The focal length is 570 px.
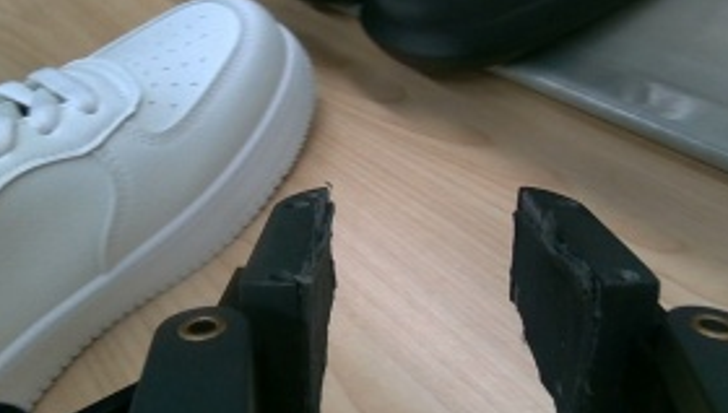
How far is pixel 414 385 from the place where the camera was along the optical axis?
0.184m

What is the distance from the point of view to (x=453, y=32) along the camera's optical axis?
228 mm

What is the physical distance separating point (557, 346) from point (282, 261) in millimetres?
42

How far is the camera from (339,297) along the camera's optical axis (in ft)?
0.689

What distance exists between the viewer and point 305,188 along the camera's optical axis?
0.803ft

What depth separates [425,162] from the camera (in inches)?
9.36

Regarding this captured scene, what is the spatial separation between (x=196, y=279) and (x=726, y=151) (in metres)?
0.207

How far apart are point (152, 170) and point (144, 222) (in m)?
0.019

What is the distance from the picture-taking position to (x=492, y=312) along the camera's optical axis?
19.3 centimetres

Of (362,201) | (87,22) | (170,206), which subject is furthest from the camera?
(87,22)

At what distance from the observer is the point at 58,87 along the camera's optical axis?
0.645 ft

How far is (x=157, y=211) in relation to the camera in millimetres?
205

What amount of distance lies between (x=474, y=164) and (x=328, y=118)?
7.5 centimetres

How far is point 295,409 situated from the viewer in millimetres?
77

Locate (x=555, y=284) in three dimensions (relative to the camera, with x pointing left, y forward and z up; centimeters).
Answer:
(-2.8, 8.2, -1.1)

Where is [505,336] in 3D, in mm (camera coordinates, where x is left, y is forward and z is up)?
(-47, 187, -43)

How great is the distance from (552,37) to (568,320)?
0.614 ft

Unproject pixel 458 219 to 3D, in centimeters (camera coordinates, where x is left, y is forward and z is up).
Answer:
(-3.7, 21.7, -0.5)

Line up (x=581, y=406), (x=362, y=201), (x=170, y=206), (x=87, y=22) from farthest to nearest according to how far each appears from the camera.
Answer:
(x=87, y=22)
(x=362, y=201)
(x=170, y=206)
(x=581, y=406)

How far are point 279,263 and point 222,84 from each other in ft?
0.504

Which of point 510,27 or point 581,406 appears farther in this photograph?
point 510,27

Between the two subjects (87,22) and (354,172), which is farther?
(87,22)

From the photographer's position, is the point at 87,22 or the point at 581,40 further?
the point at 87,22
